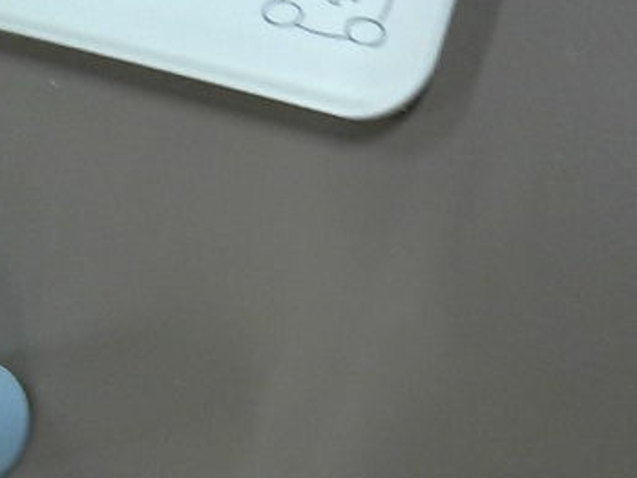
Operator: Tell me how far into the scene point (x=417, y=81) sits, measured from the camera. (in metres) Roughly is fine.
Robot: Somewhere near 0.36 m.
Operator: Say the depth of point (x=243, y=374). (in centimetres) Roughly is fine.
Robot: Looks like 38 cm.
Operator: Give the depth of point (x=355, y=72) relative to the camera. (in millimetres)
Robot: Point (x=355, y=72) sits about 381 mm away.
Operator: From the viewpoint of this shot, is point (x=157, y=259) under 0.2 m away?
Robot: Nope
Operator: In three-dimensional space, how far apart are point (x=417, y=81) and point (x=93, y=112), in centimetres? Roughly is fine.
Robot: The distance is about 16 cm.
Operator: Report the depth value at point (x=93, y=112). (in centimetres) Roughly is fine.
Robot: Maybe 42 cm.
